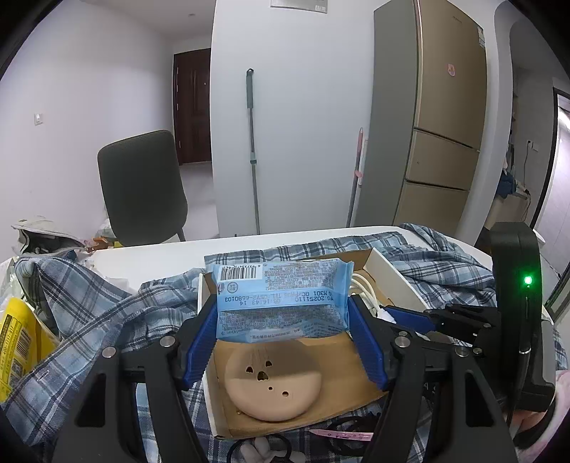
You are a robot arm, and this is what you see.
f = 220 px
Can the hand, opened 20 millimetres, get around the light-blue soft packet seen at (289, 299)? no
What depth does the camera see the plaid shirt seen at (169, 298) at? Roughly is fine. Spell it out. two hundred eighteen millimetres
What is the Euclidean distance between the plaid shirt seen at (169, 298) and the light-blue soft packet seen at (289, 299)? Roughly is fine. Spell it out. one hundred seventy-eight millimetres
